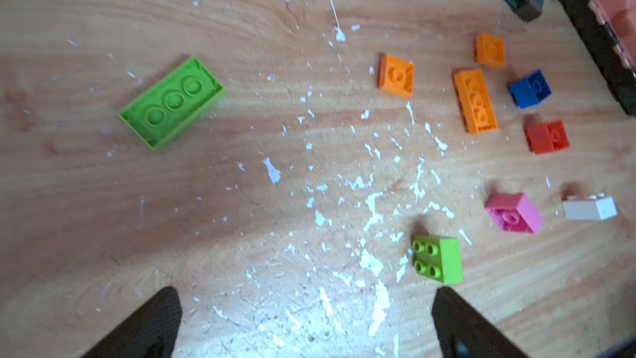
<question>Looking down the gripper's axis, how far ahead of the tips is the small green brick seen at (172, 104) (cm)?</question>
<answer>Close to 11.8cm.</answer>
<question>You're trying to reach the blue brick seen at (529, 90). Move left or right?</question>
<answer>From what I can see, right.</answer>
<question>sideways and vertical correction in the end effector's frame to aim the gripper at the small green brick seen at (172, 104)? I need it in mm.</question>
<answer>Move 94mm to the left and 32mm up.</answer>
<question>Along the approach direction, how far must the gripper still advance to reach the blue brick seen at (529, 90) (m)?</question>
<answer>Still 0.235m.</answer>
